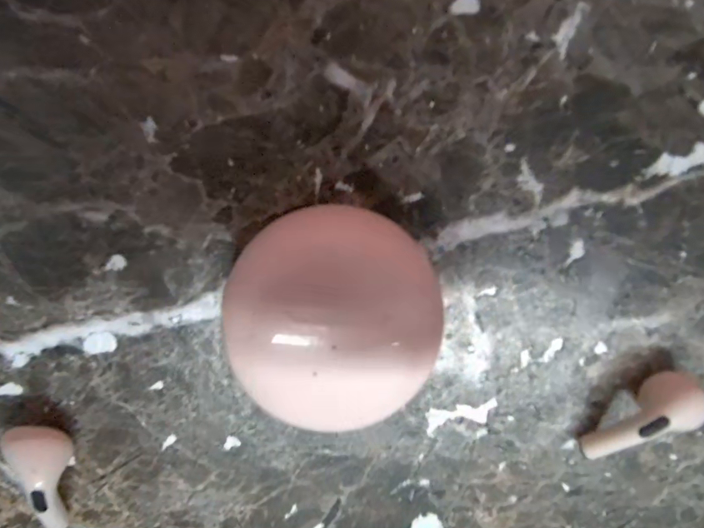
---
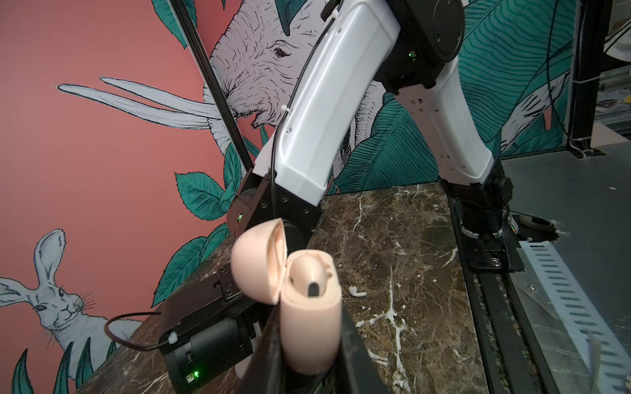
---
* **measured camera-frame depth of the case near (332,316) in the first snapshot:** 11 cm
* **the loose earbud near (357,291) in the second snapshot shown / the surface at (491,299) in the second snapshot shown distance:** 21 cm
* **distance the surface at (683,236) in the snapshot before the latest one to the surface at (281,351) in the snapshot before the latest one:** 10 cm
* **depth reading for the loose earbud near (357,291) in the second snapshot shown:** 42 cm
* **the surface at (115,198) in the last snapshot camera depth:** 58 cm
